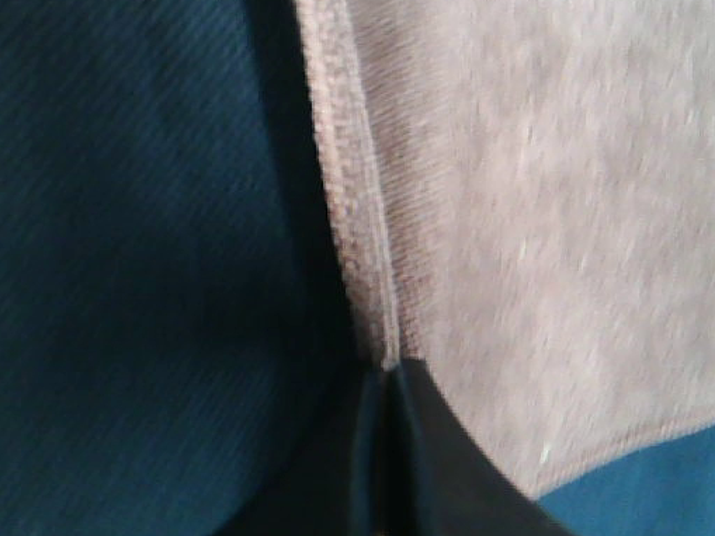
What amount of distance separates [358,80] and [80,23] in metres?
0.05

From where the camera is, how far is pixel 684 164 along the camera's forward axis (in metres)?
0.19

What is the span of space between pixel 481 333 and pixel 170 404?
0.238 ft

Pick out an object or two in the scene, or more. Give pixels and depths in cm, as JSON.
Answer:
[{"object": "stitched hem", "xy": [351, 204], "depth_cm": 13.3}]

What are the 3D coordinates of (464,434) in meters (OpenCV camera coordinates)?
(0.014, 0.022, 0.093)

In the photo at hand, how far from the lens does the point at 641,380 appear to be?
7.73 inches

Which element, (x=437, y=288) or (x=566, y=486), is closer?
(x=437, y=288)

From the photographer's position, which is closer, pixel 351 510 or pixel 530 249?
pixel 351 510

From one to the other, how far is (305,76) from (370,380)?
0.06m

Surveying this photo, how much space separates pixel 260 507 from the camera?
0.08 meters

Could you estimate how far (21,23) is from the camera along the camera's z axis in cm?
10.3

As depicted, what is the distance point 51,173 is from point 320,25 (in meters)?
0.05

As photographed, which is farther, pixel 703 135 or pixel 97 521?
pixel 703 135

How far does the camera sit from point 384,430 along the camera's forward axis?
10.5cm

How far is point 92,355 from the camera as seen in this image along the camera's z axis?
118 millimetres

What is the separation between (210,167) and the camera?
4.77 inches

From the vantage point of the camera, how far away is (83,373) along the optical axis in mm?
118

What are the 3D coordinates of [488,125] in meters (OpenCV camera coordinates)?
(0.029, -0.032, 0.153)
